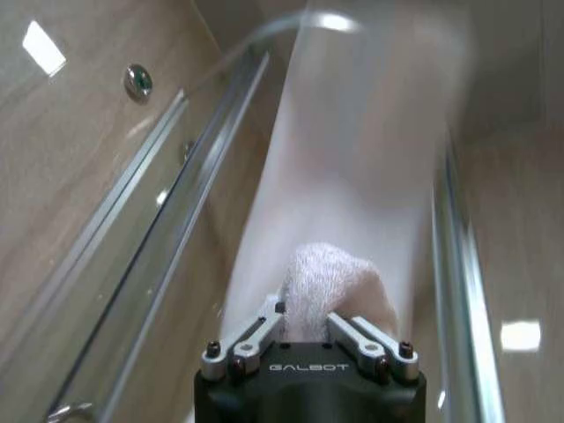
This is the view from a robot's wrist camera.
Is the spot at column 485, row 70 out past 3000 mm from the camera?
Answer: Nope
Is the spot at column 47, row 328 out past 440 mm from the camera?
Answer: Yep
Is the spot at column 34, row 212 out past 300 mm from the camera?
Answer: Yep
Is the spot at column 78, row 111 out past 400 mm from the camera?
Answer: Yep
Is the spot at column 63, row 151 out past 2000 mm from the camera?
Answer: Nope
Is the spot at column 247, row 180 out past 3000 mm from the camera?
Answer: Nope
